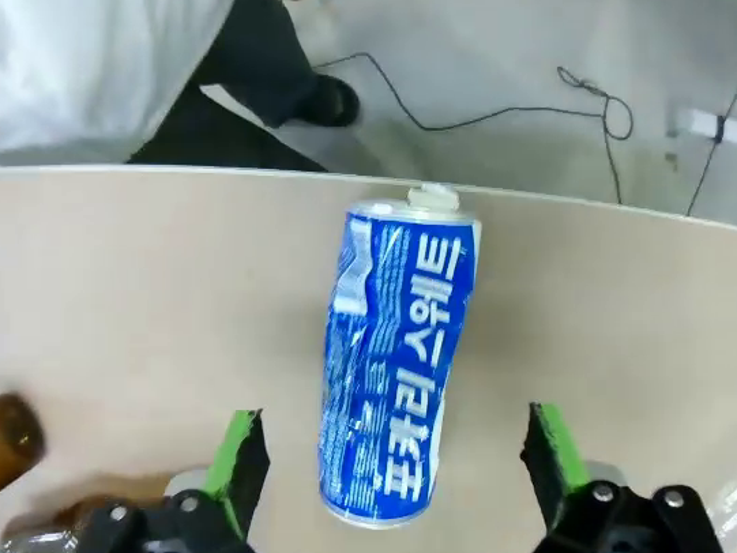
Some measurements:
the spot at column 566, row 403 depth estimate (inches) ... 8.6
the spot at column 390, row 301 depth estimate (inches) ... 6.8
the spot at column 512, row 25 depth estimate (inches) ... 37.9
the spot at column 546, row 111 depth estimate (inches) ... 38.8
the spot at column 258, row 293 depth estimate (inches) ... 9.1
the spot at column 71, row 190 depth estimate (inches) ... 9.4
